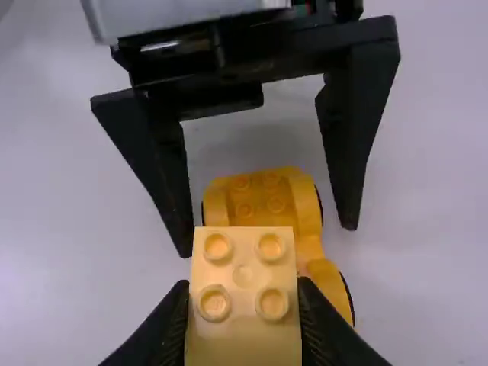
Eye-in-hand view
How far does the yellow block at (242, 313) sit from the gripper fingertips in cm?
0.9 cm.
